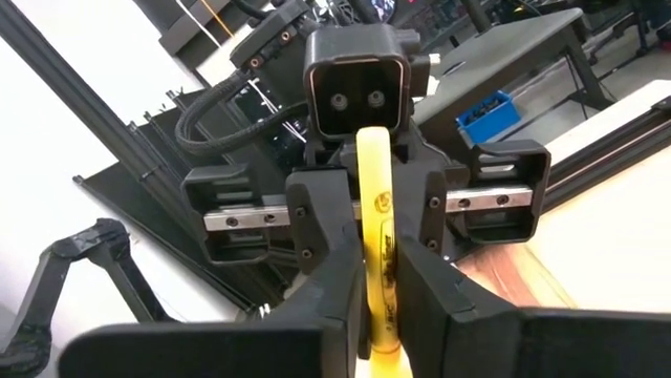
distance from fingertips to the yellow highlighter at 373,146 (centimeters)? A rough figure will do. Write numbers in words. three centimetres
